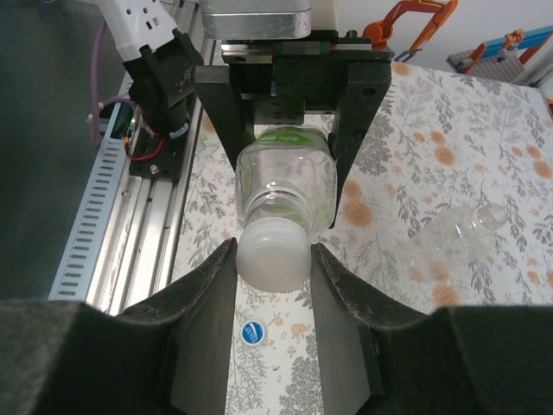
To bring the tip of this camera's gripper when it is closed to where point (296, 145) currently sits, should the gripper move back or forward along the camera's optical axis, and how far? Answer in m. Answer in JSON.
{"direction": "forward", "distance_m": 0.038}

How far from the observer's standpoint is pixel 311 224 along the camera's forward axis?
176 mm

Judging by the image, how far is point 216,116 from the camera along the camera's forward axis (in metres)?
0.196

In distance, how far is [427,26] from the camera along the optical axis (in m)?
0.703

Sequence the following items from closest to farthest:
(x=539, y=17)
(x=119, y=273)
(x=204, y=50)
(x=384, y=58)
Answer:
(x=384, y=58) < (x=119, y=273) < (x=204, y=50) < (x=539, y=17)

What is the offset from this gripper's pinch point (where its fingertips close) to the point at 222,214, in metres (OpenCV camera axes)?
(-0.076, -0.007, 0.328)

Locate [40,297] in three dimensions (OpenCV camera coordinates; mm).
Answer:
(-276, 106, 390)

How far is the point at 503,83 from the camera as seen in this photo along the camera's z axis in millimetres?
735

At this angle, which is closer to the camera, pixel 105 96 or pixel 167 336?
pixel 167 336

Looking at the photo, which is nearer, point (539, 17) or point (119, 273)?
point (119, 273)

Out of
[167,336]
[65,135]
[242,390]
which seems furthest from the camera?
[65,135]

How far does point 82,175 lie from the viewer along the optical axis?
46.8cm

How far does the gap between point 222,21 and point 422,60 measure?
2.593ft

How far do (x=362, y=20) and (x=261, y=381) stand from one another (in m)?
0.692

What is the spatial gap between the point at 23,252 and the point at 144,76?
258mm

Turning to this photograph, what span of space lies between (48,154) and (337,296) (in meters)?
0.522

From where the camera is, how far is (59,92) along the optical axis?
52.3 centimetres

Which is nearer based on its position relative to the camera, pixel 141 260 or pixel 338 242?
pixel 141 260

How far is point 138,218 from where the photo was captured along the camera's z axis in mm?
454

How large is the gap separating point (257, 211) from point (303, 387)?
31.2cm

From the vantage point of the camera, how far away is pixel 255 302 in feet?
1.412

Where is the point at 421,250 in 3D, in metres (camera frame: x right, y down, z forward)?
(0.214, 0.066, 0.506)

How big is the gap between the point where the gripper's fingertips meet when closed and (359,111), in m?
0.094

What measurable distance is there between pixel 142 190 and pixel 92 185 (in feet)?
0.214

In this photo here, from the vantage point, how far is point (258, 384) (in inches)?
15.29

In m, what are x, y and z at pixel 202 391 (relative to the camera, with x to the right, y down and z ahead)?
(-0.018, 0.043, 0.078)

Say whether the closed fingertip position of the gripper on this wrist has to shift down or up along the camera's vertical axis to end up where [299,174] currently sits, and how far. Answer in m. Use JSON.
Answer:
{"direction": "up", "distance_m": 0.036}
